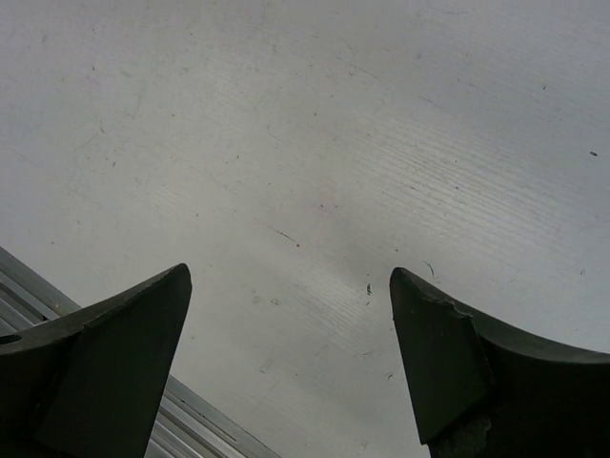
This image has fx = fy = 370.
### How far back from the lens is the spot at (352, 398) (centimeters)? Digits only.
27.6

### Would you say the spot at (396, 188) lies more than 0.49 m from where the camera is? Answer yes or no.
No

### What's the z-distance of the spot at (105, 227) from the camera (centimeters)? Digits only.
33.5

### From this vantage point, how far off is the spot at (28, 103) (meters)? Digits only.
0.357

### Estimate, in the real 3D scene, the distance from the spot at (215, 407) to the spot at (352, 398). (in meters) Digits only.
0.116

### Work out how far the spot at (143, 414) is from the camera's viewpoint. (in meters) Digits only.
0.108

